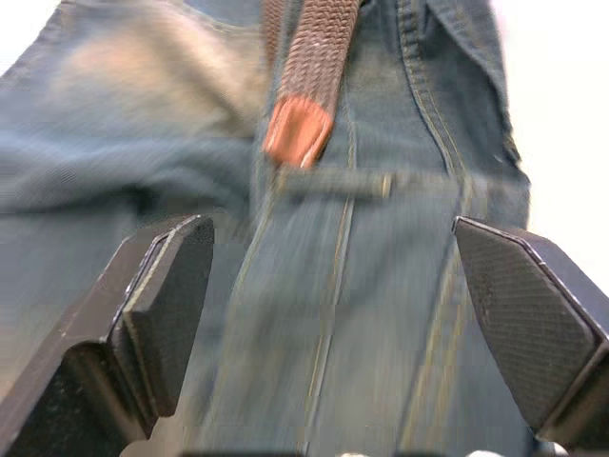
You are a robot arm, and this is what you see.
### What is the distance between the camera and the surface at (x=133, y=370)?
In camera coordinates, the surface at (x=133, y=370) has a depth of 63 mm.

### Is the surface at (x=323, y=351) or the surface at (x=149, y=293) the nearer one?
Between the surface at (x=149, y=293) and the surface at (x=323, y=351), the nearer to the camera turns out to be the surface at (x=149, y=293).

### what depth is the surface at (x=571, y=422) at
The depth of the surface at (x=571, y=422) is 64 mm.

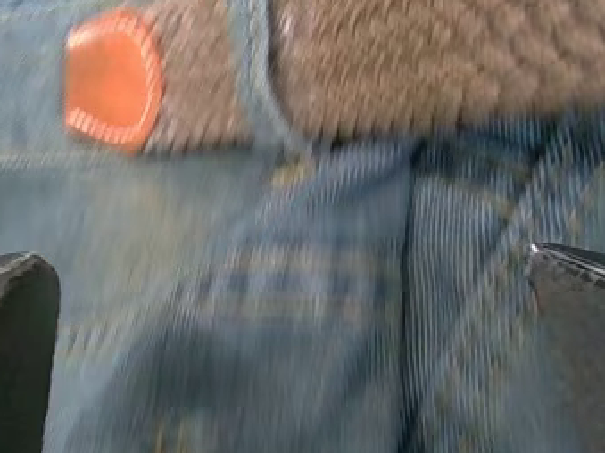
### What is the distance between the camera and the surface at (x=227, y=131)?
In camera coordinates, the surface at (x=227, y=131) has a depth of 130 mm.

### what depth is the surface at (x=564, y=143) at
The depth of the surface at (x=564, y=143) is 107 mm.

